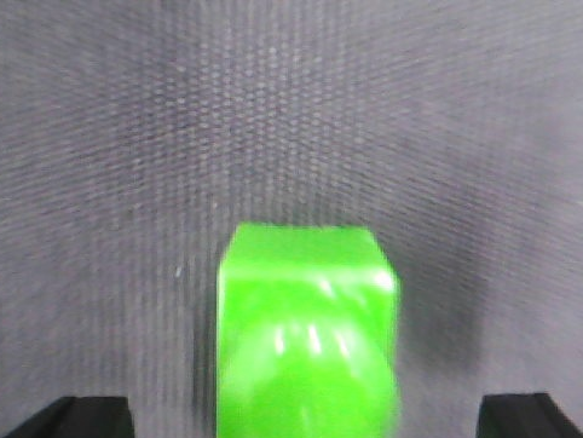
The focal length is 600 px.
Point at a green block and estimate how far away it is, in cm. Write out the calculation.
Position in the image: (307, 295)
Opposite edges: (218, 402), (397, 404)
Size in pixels = sqrt((397 - 218)**2 + (404 - 402)**2) = 179 px
True size ~ 3.1 cm
Depth = focal length * true size / size in pixels = 600 * 3.1 / 179 = 10.4 cm
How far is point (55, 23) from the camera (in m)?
0.121
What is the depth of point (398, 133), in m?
0.125
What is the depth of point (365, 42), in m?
0.121
